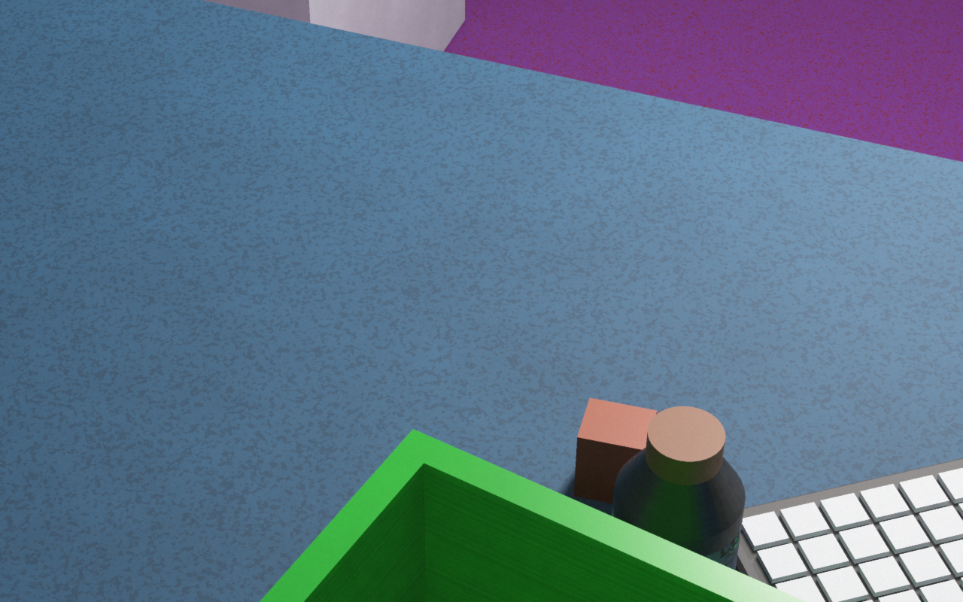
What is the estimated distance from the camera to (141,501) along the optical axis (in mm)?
841

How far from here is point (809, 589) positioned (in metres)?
0.784

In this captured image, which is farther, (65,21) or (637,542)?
(65,21)

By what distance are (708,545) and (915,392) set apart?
210mm

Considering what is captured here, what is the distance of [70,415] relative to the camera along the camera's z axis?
882mm

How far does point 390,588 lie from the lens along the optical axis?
63.8 cm

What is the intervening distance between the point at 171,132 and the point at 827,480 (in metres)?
0.422

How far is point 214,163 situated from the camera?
1.029 m

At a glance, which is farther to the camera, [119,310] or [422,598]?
[119,310]

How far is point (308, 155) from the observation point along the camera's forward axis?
3.398ft

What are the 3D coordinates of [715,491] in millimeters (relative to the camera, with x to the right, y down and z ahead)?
(91, 73, 729)

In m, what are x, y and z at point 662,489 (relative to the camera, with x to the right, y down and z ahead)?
(0.070, 0.073, 0.727)

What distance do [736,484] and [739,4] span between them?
68.85 inches

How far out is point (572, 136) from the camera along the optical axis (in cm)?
105.1

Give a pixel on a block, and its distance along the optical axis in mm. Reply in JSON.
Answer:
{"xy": [607, 446], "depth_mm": 820}

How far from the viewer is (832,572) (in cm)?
79.2

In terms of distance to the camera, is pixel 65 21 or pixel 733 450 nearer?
pixel 733 450

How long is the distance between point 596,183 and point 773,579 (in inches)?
11.74
